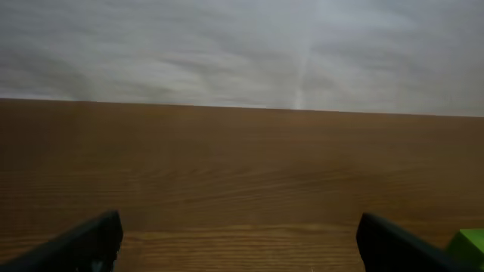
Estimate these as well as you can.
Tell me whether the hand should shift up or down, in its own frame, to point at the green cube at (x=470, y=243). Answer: down
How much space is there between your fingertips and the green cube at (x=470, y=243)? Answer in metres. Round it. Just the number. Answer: 0.24
